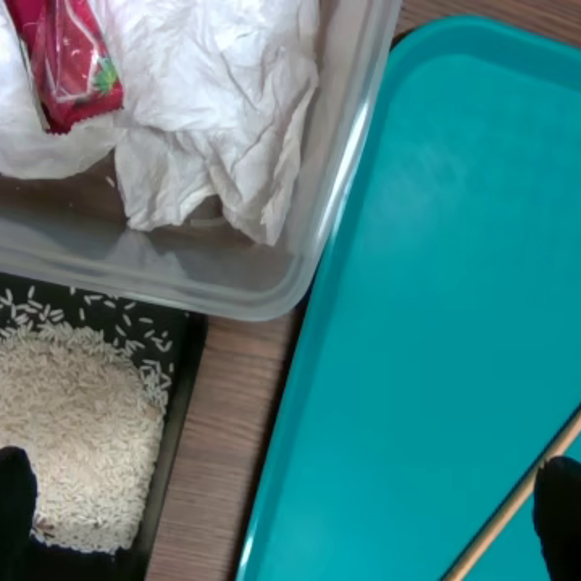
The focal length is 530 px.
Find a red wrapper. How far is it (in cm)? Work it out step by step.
Pixel: (79, 89)
Endpoints: (29, 68), (104, 44)
Apparent size = sqrt((104 - 29)^2 + (68 - 44)^2) = 79 px
Actual size ≈ 3.3 cm
Depth = focal length * actual size / apparent size = 530 * 3.3 / 79 = 22.1 cm
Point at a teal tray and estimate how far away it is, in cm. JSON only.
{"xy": [570, 218], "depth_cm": 28.9}
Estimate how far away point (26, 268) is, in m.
0.17
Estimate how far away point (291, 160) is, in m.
0.22
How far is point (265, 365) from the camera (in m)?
0.29
